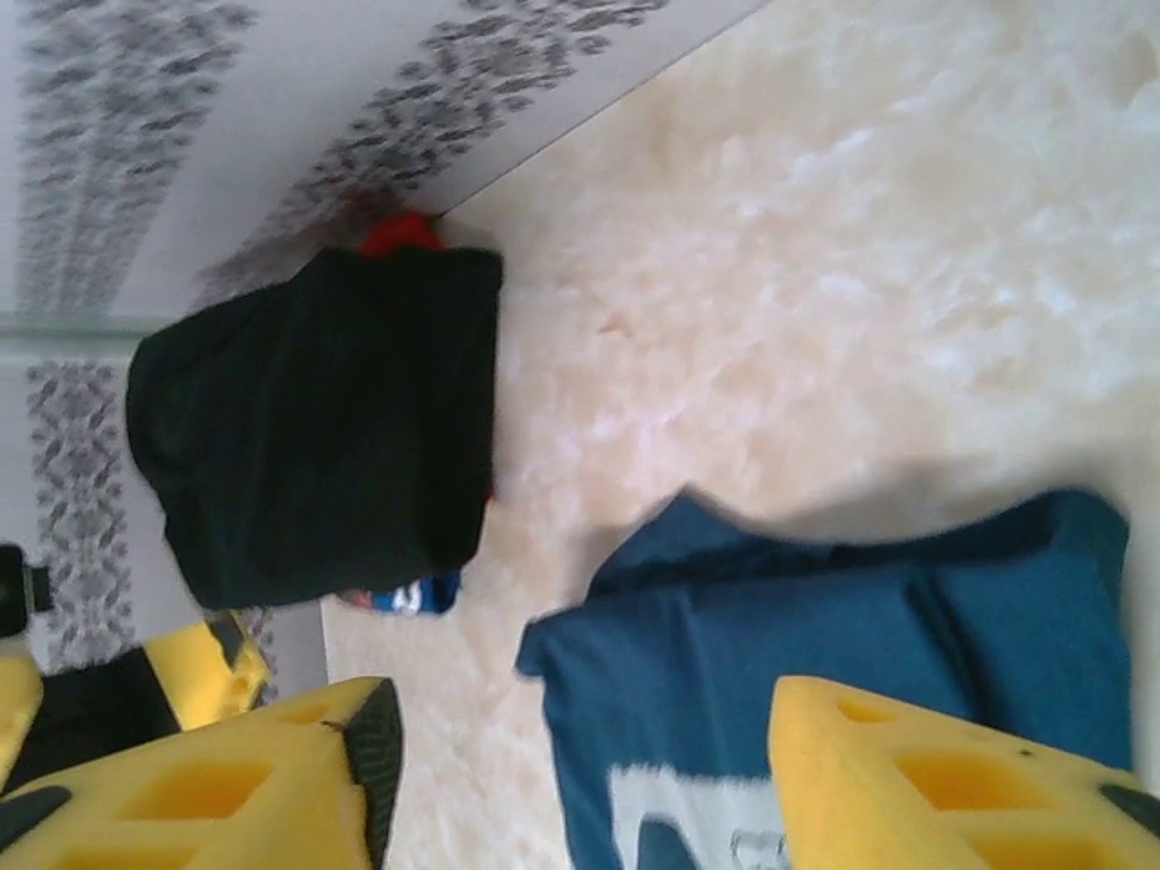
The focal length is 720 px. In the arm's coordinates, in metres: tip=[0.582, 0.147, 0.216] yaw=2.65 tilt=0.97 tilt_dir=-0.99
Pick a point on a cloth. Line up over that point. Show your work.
Cloth: at (312, 448)
Spot straight below the gripper: (1062, 548)
Offset right in the picture ≈ -0.374 m
Offset up in the picture ≈ 0.018 m
Picture right, in the arm's axes = (cos(yaw), sin(yaw)) = (cos(2.65), sin(2.65)) = (-0.882, 0.472)
Picture up, in the arm's axes = (-sin(yaw), cos(yaw)) = (-0.472, -0.882)
Move = offset right · picture right + offset up · picture up = -0.374 · (-0.882, 0.472) + 0.018 · (-0.472, -0.882) = (0.321, -0.192) m
Target = tip + move = (0.582, 0.147) + (0.321, -0.192) = (0.903, -0.045) m
Length of the move = √(0.321² + (-0.192)²) = 0.374 m
Lined up before the move (within 0.02 m)? 0.374 ≥ 0.02, so no
